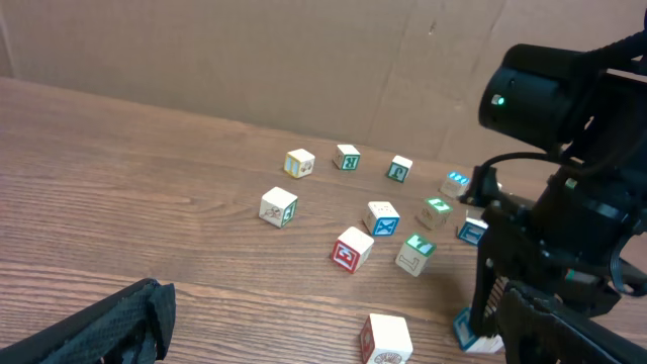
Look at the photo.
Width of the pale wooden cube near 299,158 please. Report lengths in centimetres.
4.0
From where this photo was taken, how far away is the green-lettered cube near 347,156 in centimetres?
51.3
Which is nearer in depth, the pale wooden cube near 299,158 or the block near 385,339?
block
